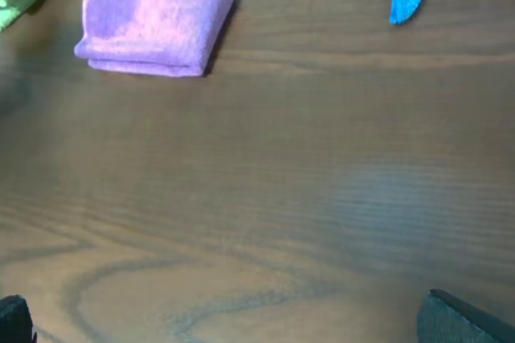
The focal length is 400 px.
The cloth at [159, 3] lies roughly 37.4 centimetres from the fingertips.
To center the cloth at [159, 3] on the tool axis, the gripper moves 6.0 centimetres left and 6.6 centimetres up.
